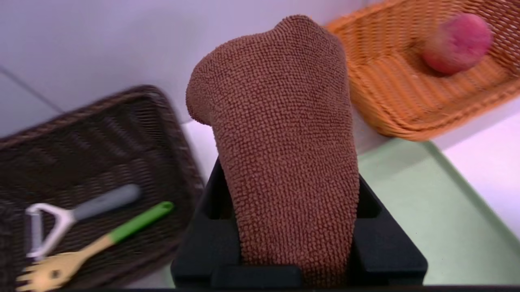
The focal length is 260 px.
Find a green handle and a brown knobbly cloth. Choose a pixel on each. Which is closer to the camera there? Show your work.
Green handle: at (101, 243), depth: about 31.5 cm
Brown knobbly cloth: at (280, 133), depth: about 7.3 cm
Compare the depths: 7.3 < 31.5
Closer: brown knobbly cloth
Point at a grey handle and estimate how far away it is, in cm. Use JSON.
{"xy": [81, 211], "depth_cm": 33.3}
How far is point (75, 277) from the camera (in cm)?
31.2
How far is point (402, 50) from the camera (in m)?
0.431
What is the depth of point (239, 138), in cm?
7.4
